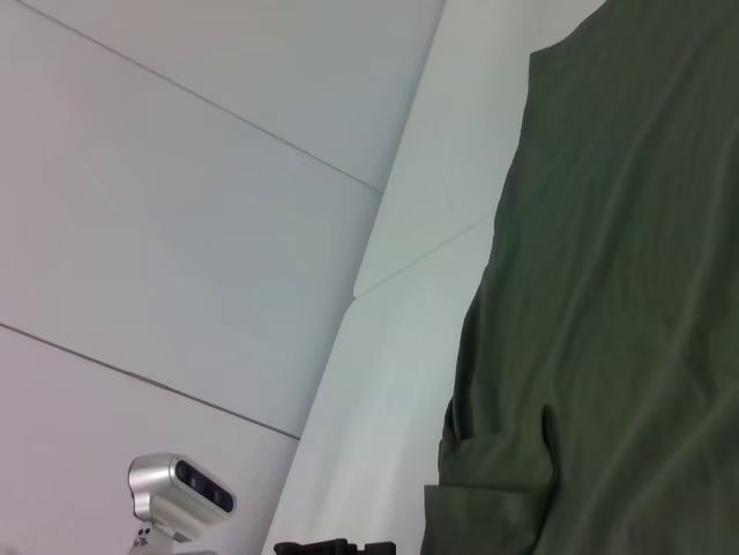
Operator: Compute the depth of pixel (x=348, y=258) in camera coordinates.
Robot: ~102.7 cm
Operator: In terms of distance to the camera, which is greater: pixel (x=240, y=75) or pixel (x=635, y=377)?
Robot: pixel (x=240, y=75)
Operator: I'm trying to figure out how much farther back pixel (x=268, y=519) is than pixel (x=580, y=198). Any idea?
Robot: ~38.2 cm
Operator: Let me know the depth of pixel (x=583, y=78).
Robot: ~58.7 cm
